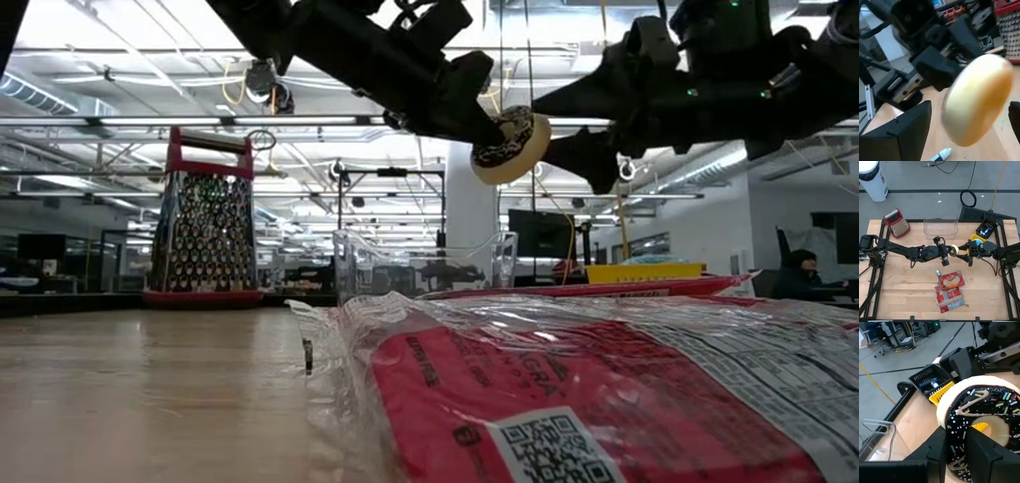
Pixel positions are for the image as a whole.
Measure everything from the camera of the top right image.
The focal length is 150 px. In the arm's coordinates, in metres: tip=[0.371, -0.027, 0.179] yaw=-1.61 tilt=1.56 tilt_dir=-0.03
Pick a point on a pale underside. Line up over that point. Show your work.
Pale underside: pixel (979, 98)
Spot straight below the gripper: (969, 106)
Error right in the picture: about 0.010 m
Error up in the picture: about -0.013 m, after correcting for the viewing angle (in raw pixels, the point is above the landing spot)
Picture right, in the arm's axes = (cos(yaw), sin(yaw)) = (cos(-1.61), sin(-1.61)) = (-0.039, -0.999)
Picture up, in the arm's axes = (-sin(yaw), cos(yaw)) = (0.999, -0.039)
Move = error right * picture right + error up * picture up = 0.010 * (-0.039, -0.999) + (-0.013) * (0.999, -0.039) = (-0.013, -0.009) m
New position = tip + move = (0.371, -0.027) + (-0.013, -0.009) = (0.358, -0.036) m
Length of the move = sqrt((-0.013)^2 + (-0.009)^2) = 0.016 m
Lined up before the move (within 0.02 m)? 0.016 < 0.02, so yes
